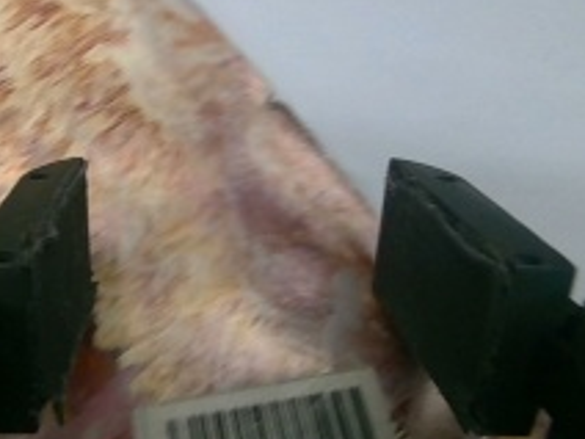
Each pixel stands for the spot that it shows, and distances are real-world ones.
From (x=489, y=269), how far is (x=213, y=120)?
0.244ft

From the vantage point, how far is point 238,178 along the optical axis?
126 mm

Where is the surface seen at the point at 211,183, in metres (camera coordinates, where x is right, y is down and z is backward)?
(-0.017, -0.007, -0.124)

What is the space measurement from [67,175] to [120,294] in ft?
0.102

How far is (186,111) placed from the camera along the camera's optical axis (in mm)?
131

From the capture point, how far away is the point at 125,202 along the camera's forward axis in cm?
11.9

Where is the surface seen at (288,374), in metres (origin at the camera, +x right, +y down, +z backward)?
(-0.001, 0.027, -0.110)

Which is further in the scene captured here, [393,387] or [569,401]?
[393,387]

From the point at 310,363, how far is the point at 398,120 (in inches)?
2.33

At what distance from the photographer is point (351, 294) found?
0.119 metres

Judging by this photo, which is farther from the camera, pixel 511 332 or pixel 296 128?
pixel 296 128

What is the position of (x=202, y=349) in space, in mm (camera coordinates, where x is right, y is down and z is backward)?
(-16, 23, -108)

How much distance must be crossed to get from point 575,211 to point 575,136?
0.064 ft

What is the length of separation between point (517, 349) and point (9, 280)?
59mm

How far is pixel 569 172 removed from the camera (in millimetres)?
141

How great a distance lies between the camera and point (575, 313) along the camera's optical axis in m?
0.075

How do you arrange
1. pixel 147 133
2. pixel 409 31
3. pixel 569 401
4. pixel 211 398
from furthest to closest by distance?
pixel 409 31 → pixel 147 133 → pixel 211 398 → pixel 569 401

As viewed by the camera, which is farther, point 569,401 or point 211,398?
point 211,398

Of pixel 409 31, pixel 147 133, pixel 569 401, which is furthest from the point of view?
pixel 409 31

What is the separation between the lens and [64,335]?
0.253 feet

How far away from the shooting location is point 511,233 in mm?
80

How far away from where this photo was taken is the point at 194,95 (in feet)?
0.437

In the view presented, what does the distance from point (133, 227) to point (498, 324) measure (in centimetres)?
7.0
